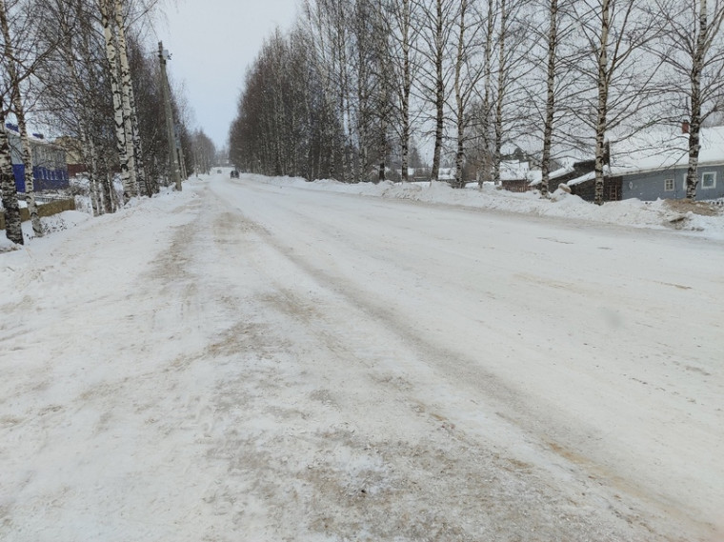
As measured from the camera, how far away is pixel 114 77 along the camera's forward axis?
13.7 metres

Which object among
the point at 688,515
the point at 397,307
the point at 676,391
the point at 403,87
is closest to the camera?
the point at 688,515

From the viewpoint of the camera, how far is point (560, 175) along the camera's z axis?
44438mm

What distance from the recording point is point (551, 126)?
14500mm

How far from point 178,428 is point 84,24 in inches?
516

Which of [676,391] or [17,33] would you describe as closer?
[676,391]

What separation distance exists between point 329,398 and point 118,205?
27140 mm

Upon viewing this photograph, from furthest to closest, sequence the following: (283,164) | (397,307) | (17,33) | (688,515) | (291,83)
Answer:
1. (283,164)
2. (291,83)
3. (17,33)
4. (397,307)
5. (688,515)

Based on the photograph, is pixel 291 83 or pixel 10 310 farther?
pixel 291 83

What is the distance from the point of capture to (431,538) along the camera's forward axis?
53.4 inches

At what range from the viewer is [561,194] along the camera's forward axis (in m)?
13.9

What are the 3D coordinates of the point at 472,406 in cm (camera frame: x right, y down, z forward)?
(55, 67, 209)

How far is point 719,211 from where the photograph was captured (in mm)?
8398

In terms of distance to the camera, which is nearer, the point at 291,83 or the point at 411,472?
the point at 411,472

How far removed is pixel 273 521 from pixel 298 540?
122 millimetres

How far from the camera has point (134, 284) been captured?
14.1 ft

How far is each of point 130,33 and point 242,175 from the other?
55493 millimetres

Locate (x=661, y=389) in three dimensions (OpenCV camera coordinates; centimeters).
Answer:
(156, 61, 220)

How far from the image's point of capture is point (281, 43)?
35.9 m

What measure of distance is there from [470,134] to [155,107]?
76.7ft

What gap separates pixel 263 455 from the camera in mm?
1735

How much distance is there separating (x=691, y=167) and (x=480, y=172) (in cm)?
1017

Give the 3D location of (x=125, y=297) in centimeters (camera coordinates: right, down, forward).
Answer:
(-216, 24, 385)
